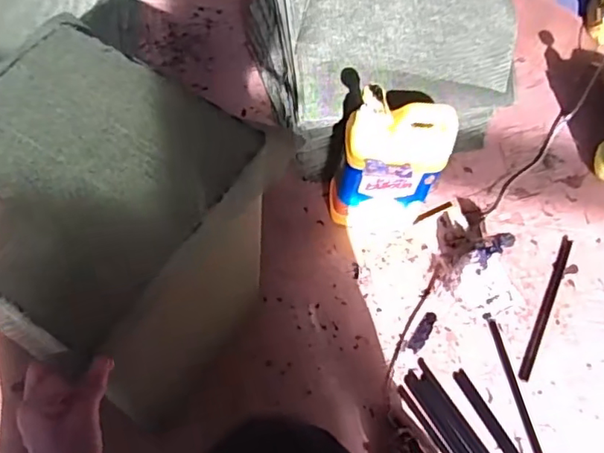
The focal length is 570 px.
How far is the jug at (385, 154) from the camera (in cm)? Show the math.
Edges: (378, 85), (340, 225)
Real span ≈ 21.9 cm
Apparent span = √((378 - 340)² + (225 - 85)²) = 145 px
Distance = focal length × real span / apparent span = 570 × 21.9 / 145 = 86.1 cm
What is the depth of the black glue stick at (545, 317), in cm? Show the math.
Edges: (569, 238), (522, 381)
Real span ≈ 24.6 cm
Apparent span = √((569 - 522)² + (381 - 238)²) = 151 px
Distance = focal length × real span / apparent span = 570 × 24.6 / 151 = 92.9 cm
